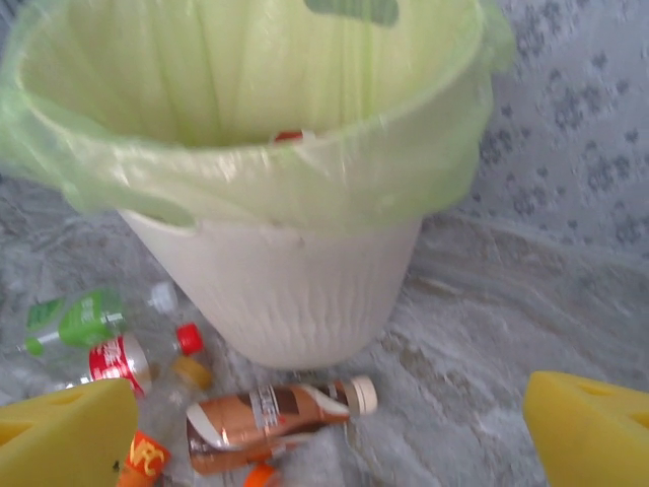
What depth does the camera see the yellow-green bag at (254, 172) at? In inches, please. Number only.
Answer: 6.2
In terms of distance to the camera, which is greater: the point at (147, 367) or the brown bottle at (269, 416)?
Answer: point at (147, 367)
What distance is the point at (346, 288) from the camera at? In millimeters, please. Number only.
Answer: 271
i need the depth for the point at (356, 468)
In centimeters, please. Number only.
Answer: 34.7
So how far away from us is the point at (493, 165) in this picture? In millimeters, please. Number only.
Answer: 467
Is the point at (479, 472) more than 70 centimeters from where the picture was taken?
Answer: Nope
